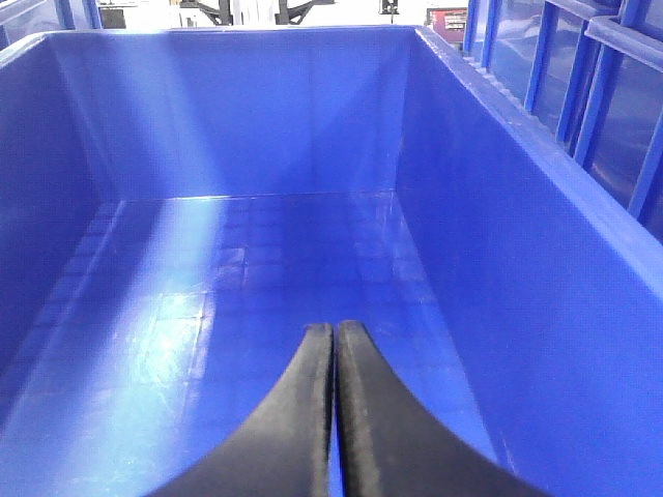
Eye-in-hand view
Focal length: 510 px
distance from camera to the spot at pixel (572, 97)	23 inches
distance from camera to the spot at pixel (61, 384)	13 inches
distance from camera to the spot at pixel (207, 432)	12 inches
distance from camera to the spot at pixel (118, 378)	13 inches
